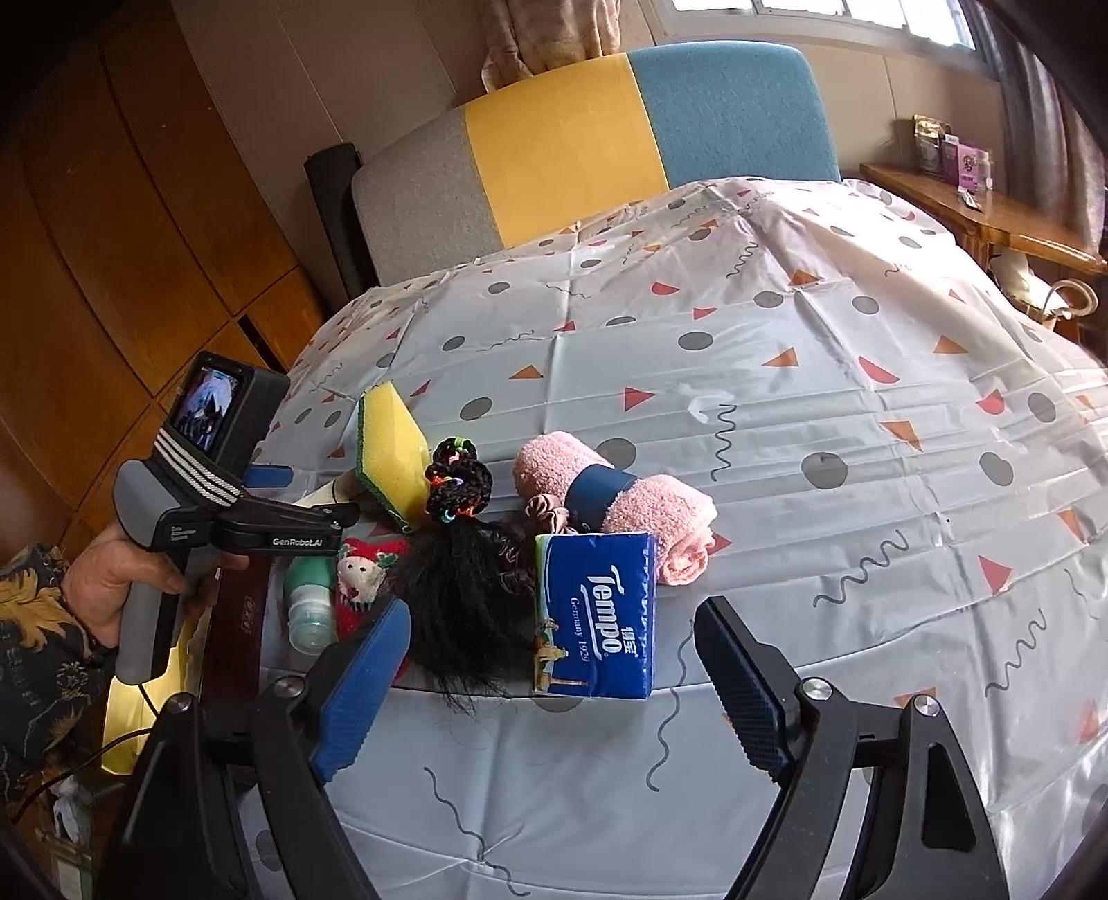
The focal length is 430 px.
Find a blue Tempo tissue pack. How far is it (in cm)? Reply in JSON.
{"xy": [594, 642], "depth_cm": 17.1}
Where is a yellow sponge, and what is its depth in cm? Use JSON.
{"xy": [394, 457], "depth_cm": 24.8}
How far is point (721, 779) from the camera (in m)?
0.140
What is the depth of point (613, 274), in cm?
50.0
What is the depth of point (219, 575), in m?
0.255
